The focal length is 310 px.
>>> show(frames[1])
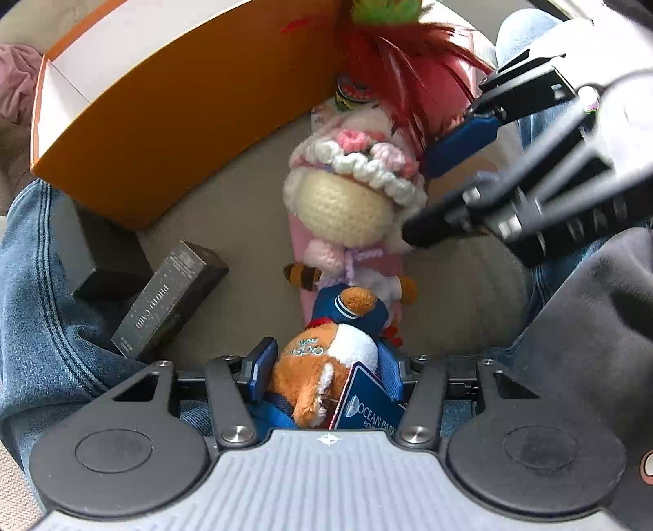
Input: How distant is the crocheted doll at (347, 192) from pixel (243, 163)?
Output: 12.7 centimetres.
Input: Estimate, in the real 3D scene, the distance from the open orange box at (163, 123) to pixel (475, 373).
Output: 20.3 centimetres.
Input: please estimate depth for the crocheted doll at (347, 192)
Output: 14.1 centimetres.
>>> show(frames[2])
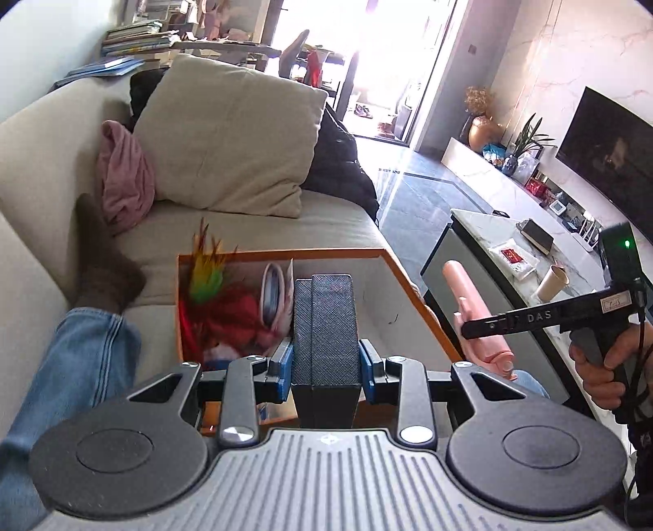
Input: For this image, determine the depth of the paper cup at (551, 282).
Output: 66.4 centimetres.
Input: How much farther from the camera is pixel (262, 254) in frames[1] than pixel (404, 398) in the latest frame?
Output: 15.2 centimetres.
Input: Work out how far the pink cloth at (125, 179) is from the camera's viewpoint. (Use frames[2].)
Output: 44.4 centimetres.
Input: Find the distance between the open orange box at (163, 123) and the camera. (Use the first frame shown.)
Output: 14.9 centimetres.
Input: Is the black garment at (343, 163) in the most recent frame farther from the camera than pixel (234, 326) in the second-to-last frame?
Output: Yes.
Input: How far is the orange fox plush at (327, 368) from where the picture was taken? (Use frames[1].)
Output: 11.4 centimetres.
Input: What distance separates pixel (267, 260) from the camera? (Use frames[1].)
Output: 22.9 centimetres.
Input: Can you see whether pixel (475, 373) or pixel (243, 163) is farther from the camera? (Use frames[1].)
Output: Pixel (243, 163).
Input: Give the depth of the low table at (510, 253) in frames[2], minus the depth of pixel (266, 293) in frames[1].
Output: 58.0 centimetres.
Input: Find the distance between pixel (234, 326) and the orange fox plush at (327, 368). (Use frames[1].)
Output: 13.0 centimetres.
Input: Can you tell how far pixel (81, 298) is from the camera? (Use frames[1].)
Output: 14.9 centimetres.
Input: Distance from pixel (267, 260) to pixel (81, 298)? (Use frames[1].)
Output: 14.2 centimetres.
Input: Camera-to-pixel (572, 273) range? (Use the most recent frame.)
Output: 88.8 centimetres.
